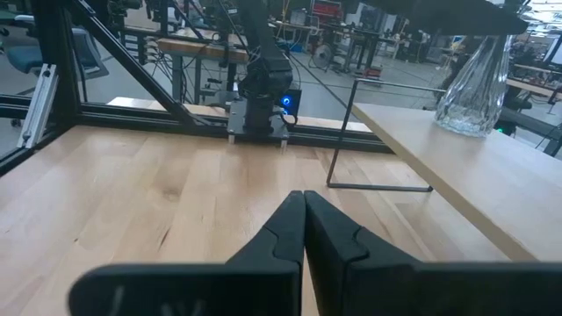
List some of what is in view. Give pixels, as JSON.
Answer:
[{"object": "clear glass vase", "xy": [477, 84]}]

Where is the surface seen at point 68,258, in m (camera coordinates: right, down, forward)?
(-0.208, 0.102, 0.280)

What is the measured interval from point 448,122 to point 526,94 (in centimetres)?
353.9

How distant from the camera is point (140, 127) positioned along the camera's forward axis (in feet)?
1.821

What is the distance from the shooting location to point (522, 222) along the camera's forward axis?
191 millimetres

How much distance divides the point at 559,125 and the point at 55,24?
3.634 metres

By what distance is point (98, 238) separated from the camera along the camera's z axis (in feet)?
1.010

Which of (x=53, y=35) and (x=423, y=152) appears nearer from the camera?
(x=423, y=152)

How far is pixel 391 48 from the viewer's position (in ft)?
12.324

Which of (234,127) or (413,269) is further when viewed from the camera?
(234,127)

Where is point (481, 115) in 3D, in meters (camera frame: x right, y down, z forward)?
(0.247, -0.050, 0.346)

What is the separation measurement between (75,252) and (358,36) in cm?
404.0

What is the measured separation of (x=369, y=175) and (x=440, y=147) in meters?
0.235

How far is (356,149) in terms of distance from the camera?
0.632m

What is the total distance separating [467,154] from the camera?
0.295 metres

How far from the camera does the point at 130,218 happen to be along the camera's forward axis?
0.342 meters

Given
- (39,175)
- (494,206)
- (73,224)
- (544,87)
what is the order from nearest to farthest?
(494,206) < (73,224) < (39,175) < (544,87)

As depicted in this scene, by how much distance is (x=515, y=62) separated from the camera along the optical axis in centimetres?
314.5
